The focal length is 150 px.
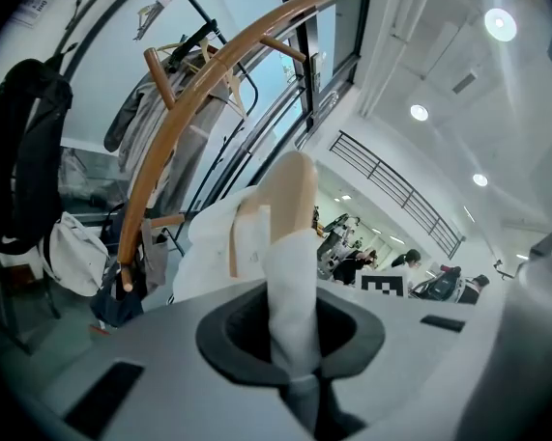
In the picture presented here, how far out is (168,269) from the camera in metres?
1.09

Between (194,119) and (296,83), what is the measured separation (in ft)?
5.42

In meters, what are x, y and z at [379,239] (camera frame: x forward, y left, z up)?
(5.723, -4.665, -0.959)

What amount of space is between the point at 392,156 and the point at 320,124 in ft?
8.94

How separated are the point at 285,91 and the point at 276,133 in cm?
70.0

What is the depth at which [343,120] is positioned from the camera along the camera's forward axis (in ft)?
10.89

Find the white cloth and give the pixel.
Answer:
[289,292]

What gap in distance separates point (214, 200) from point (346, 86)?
13.837 feet

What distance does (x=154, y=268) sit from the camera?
271 mm

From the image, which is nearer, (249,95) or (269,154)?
(249,95)

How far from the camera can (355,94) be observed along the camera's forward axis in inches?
105.20

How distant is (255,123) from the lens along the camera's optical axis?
4.912ft

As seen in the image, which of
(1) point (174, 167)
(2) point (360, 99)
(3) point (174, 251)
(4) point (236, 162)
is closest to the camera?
(1) point (174, 167)

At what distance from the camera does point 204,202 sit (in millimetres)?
1841

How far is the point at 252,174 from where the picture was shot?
7.869ft

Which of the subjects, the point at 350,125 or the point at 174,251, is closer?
the point at 174,251

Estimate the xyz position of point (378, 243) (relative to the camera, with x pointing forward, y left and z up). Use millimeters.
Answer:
(5745, -4630, -1137)

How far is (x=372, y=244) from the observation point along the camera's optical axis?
581.9 centimetres
